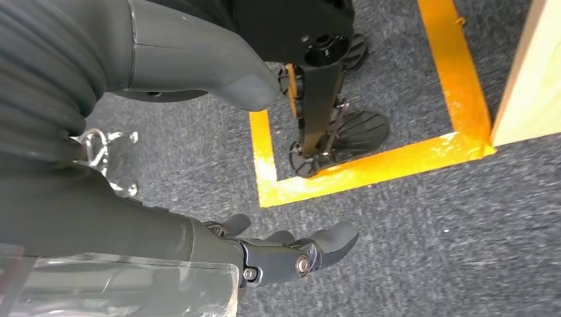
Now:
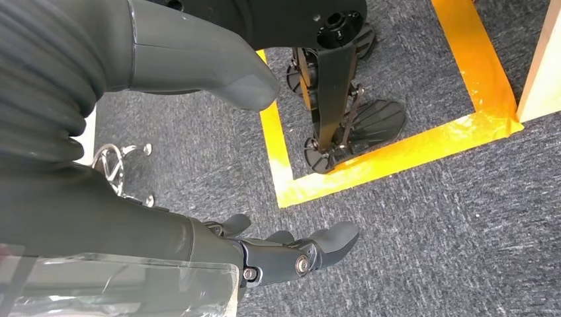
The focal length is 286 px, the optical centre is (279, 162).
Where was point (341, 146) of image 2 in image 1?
[325, 153]
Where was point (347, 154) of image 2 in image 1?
[330, 161]
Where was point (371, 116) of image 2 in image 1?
[356, 126]
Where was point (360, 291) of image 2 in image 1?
[332, 294]
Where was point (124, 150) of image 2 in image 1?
[109, 136]
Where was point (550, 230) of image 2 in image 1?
[510, 250]
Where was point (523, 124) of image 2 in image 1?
[495, 148]
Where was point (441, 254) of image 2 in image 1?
[410, 264]
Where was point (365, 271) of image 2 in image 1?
[338, 275]
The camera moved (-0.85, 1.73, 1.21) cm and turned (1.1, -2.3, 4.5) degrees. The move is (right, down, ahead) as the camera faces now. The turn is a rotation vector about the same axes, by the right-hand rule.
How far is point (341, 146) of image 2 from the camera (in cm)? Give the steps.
Match in image 1: (325, 153)
Lens distortion: small
With the camera's turn undone = (325, 153) rotated by (-1.1, 2.3, -4.5) degrees = (336, 154)
Disparity in y = 154 - 146 = 8 px, too small to triangulate
Depth by eye ~ 59.7 cm
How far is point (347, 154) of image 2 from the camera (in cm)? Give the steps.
Match in image 1: (330, 161)
Lens distortion: small
With the camera's turn undone = (330, 161) rotated by (-1.1, 2.3, -4.5) degrees = (342, 162)
Disparity in y = 162 - 154 = 8 px, too small to triangulate
Depth by eye ~ 62.7 cm
